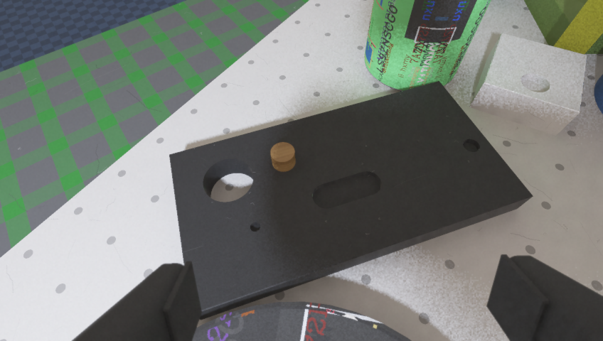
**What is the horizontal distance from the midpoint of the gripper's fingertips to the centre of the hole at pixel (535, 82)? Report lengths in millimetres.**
207

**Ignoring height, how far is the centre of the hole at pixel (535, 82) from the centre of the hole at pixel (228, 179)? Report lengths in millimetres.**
214

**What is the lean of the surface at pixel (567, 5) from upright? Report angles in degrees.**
90

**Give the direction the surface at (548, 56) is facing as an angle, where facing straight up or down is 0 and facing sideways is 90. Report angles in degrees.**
0

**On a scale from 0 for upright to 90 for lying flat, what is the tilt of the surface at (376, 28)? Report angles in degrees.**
0

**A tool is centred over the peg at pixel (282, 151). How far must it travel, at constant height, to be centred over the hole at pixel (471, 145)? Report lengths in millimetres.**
117

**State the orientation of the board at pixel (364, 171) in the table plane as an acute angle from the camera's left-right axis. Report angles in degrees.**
18

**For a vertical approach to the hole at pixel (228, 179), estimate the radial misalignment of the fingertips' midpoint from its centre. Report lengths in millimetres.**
97

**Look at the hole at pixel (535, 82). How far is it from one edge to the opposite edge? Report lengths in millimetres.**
18

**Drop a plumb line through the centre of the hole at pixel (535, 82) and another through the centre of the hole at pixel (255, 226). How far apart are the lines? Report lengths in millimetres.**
209

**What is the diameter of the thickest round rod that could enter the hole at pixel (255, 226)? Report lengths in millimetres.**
6

